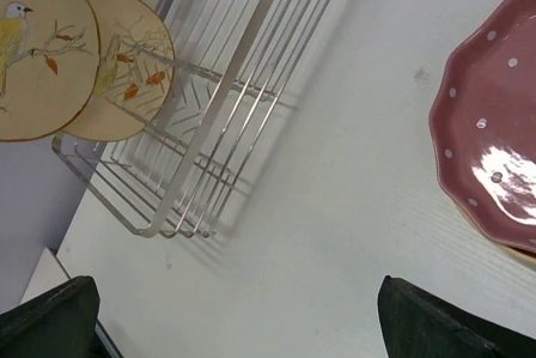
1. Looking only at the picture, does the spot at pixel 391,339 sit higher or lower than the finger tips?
lower
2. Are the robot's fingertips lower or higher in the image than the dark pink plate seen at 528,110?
lower
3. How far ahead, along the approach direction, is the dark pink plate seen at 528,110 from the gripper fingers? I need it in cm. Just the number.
18.6
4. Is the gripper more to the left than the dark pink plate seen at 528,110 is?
yes
